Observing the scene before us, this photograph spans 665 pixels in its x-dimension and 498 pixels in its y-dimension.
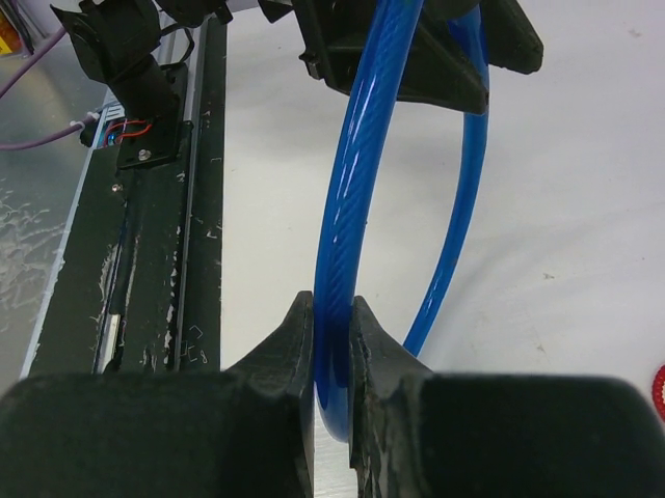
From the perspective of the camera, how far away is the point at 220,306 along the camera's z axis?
0.363 m

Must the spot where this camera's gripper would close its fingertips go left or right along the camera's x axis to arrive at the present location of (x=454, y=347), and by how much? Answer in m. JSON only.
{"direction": "right", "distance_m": 0.088}

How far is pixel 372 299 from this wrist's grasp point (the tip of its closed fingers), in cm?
18.4

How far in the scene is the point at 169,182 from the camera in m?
0.443

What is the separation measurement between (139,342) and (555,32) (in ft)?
1.897

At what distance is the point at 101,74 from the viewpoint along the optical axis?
1.409 feet

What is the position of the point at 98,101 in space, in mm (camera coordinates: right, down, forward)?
(-331, -213, 560)

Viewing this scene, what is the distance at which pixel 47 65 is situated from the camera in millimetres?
640

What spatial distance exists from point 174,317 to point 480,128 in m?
0.291

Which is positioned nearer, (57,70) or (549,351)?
(549,351)

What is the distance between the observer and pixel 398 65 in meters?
0.106

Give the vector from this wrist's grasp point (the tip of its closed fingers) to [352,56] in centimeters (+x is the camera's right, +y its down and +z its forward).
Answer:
(0.9, -11.4, 4.6)

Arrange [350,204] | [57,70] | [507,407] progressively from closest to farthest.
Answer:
[507,407] < [350,204] < [57,70]

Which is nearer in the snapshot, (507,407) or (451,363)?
(507,407)

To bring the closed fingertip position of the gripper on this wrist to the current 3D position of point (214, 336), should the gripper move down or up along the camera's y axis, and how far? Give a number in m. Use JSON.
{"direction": "down", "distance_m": 0.053}

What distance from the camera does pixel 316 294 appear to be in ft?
0.381

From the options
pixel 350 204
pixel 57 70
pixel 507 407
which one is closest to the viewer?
pixel 507 407

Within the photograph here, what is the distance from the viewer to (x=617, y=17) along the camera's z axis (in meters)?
0.494

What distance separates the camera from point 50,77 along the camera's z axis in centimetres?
61.9

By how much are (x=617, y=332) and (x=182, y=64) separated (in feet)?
1.924

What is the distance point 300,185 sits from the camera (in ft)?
1.357

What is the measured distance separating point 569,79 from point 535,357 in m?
0.331

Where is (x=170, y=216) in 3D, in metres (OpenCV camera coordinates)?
(-0.169, -0.038, 0.414)

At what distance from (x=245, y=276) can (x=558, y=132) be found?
0.336 metres

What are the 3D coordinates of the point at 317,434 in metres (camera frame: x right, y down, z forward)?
(-0.013, 0.124, 0.278)

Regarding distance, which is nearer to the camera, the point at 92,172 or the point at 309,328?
the point at 309,328

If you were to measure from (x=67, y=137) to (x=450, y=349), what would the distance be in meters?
0.536
